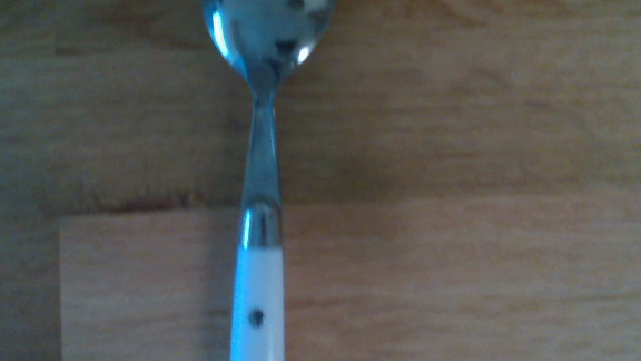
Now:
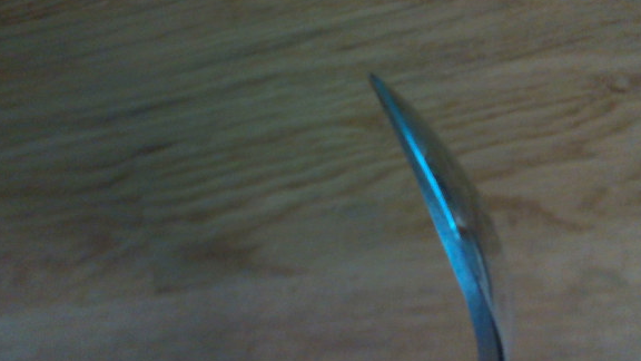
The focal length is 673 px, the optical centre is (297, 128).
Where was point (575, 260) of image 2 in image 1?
[468, 56]
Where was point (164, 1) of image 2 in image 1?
out of view
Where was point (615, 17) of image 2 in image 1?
out of view
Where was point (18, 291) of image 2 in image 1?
out of view
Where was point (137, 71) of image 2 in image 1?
out of view
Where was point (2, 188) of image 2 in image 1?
out of view
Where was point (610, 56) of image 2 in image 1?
out of view
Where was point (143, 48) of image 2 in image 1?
out of view
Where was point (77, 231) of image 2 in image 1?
out of view
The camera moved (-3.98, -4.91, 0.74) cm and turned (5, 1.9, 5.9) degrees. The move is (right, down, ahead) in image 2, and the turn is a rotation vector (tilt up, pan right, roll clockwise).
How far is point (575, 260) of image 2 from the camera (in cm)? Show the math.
Same point in image 1: (468, 56)
Lens distortion: small
Without the rotation = (468, 56) rotated by (-5, -1.9, -5.9) degrees = (438, 99)
Parallax in y = 99 - 260 = -161 px
Pixels from centre = 99 - 128 = -29 px
Depth = (focal length × move down - pixels from centre × move ahead) / parallax = (673 × (-4.91) - (-29) × 0.74) / (-161) = (-3304.43 - (-21.46)) / (-161) = -3282.97 / (-161) = 20.4 cm
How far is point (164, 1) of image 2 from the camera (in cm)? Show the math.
Same point in image 1: out of view, so can't triangulate
Depth by eye ≈ 22.2 cm
